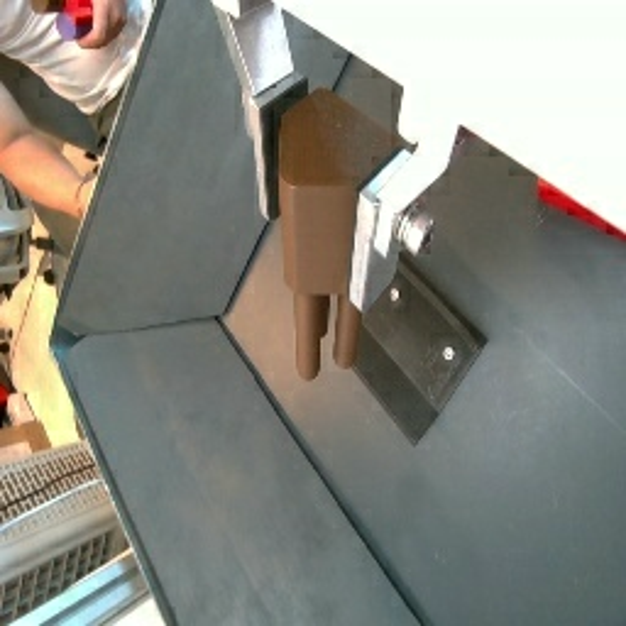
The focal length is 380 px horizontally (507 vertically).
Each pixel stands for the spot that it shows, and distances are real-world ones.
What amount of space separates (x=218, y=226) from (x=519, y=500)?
0.429 meters

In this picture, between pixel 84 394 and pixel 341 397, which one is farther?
pixel 84 394

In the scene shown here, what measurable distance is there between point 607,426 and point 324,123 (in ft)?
1.173

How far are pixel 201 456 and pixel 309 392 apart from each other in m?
0.151

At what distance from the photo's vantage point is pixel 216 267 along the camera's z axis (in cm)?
54.4

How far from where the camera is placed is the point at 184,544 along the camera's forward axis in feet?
1.461

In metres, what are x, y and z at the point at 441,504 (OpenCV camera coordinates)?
(0.147, 0.157, 0.412)

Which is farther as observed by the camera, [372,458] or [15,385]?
[15,385]

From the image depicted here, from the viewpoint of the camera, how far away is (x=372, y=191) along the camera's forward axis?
0.113 metres

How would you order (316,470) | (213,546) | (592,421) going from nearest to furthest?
(592,421)
(213,546)
(316,470)

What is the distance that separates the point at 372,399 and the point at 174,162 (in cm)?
33.7

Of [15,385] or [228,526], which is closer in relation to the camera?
[228,526]

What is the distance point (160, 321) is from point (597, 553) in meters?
0.552

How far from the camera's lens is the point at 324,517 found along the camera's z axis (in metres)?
0.459

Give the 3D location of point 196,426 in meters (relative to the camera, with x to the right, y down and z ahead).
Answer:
(-0.145, 0.113, 0.506)

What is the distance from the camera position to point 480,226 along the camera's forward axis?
0.394 m

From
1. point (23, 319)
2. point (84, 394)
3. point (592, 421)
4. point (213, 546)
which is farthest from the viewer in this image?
point (23, 319)

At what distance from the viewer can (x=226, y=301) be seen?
1.850 feet

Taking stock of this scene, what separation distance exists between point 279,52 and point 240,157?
38.3 cm

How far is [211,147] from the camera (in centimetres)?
48.8

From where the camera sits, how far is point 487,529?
38.8 cm

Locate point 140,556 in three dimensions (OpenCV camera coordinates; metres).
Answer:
(-0.195, 0.215, 0.446)

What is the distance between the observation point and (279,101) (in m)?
0.135
